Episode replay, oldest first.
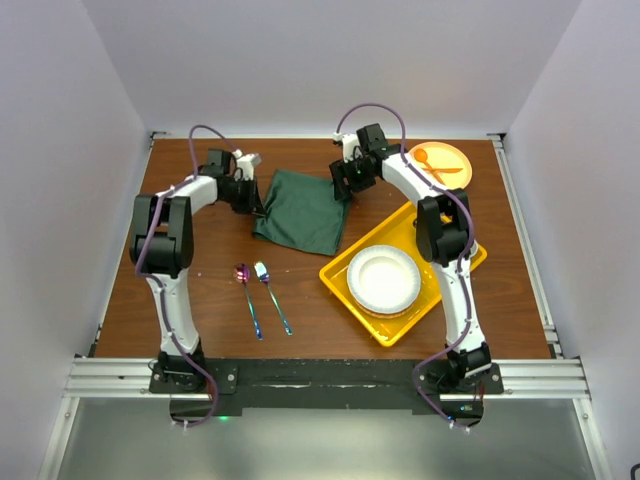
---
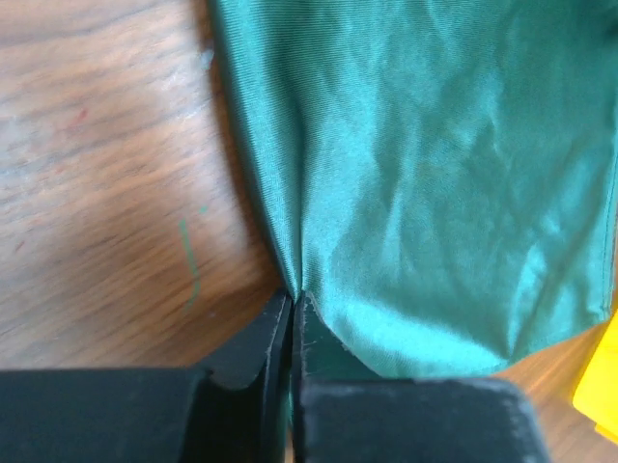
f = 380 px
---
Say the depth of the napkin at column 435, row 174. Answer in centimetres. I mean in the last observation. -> Maybe 17.3 centimeters.
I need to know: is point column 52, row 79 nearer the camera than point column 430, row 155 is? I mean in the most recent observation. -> Yes
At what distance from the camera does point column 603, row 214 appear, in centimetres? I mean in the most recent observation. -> Its depth is about 23.9 centimeters.
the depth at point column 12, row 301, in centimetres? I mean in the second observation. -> Its depth is about 11.1 centimeters.
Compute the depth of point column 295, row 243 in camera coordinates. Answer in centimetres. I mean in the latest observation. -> The camera is 14.5 centimeters from point column 295, row 243.
